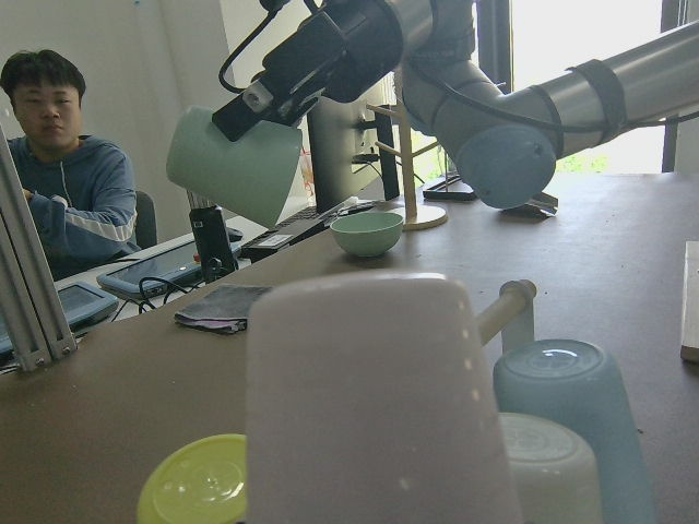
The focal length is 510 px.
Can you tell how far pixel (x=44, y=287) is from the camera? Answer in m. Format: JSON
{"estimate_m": 0.639}
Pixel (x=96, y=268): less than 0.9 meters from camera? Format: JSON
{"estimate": false}
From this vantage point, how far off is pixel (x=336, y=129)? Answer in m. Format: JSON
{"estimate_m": 1.171}
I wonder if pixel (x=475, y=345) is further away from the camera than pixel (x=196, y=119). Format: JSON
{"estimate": false}
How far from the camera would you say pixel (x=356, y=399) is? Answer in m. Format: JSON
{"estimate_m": 0.068}
